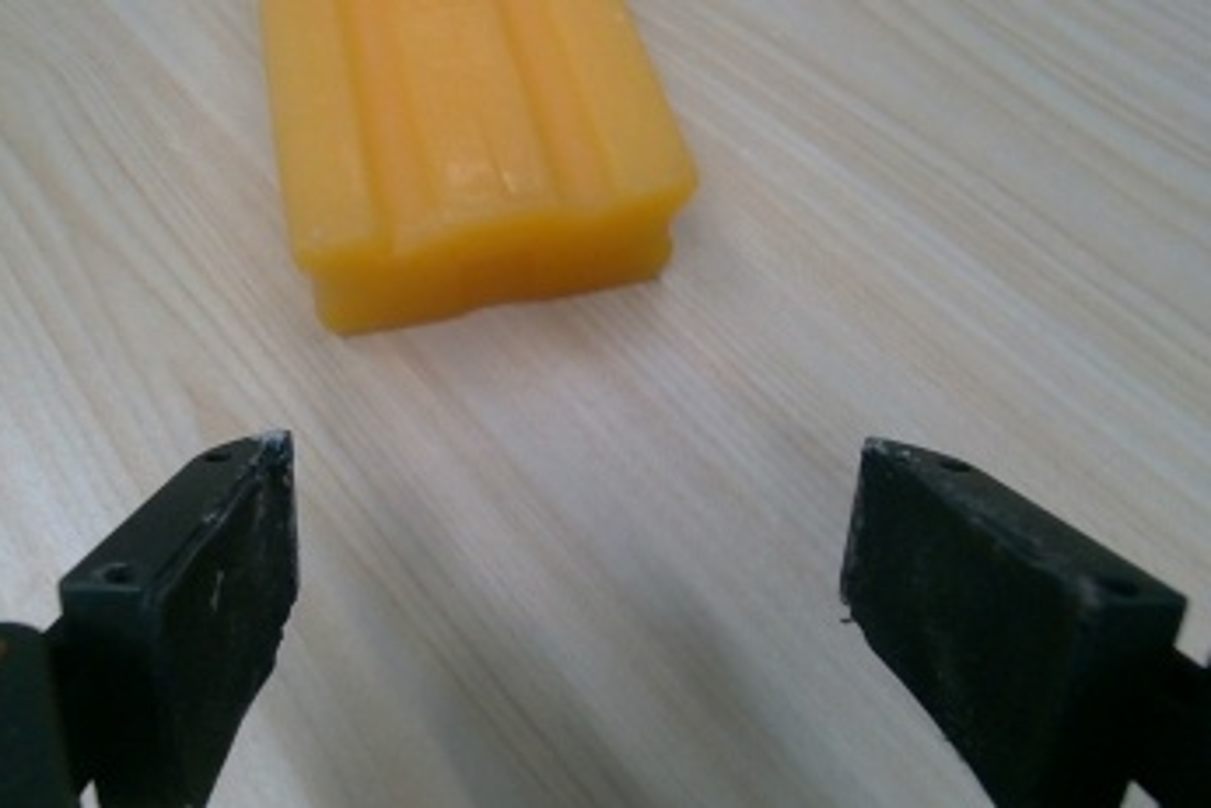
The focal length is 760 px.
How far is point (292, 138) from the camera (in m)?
0.135
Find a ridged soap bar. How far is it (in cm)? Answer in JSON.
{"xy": [488, 180], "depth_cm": 13.2}
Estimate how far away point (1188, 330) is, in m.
0.149
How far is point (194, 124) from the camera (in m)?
0.174
